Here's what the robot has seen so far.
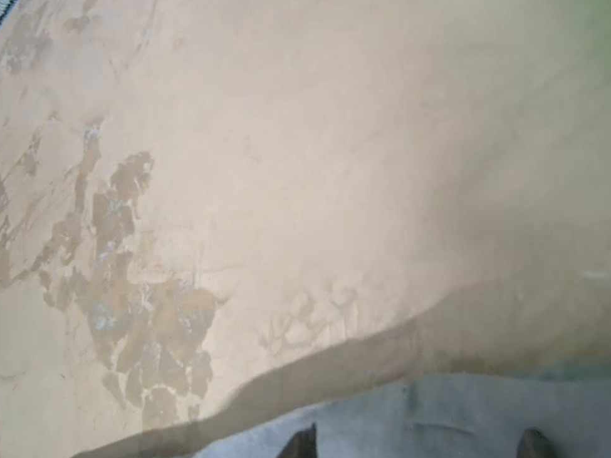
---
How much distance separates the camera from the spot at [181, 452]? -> 22.2 cm.
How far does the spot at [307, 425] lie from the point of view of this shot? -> 16.3 cm.
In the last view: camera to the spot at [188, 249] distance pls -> 22.6 cm.
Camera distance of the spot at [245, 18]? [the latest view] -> 20.8 cm.
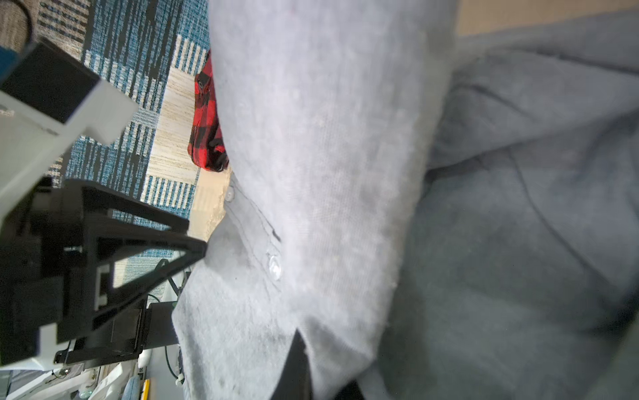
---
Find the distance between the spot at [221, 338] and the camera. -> 15.0 cm.
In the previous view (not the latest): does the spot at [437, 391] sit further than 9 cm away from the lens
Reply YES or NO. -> YES.
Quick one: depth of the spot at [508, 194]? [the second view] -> 8.7 cm.
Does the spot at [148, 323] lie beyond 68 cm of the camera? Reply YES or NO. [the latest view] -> NO.
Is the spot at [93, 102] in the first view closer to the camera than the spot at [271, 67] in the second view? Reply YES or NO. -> NO.
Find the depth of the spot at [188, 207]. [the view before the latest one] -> 22.7 cm.
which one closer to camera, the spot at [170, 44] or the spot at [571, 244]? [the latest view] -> The spot at [571, 244].
